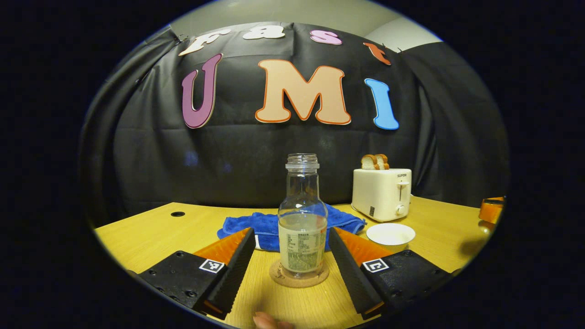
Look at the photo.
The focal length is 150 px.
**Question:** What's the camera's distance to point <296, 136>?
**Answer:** 475 millimeters.

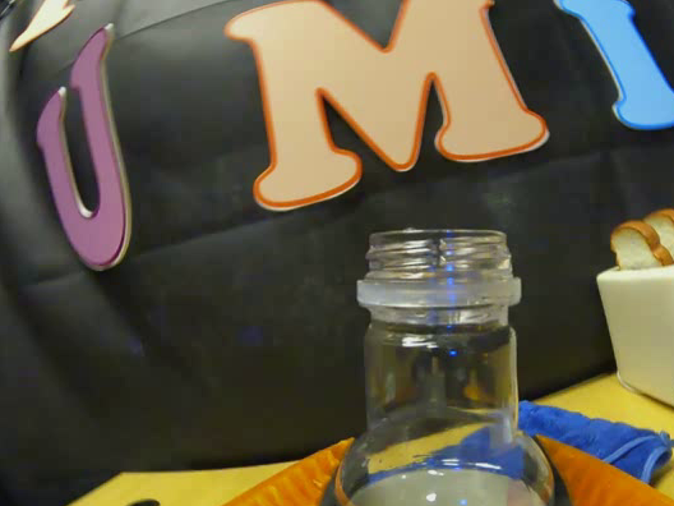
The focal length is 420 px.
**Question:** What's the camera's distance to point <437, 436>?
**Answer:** 88 millimeters.

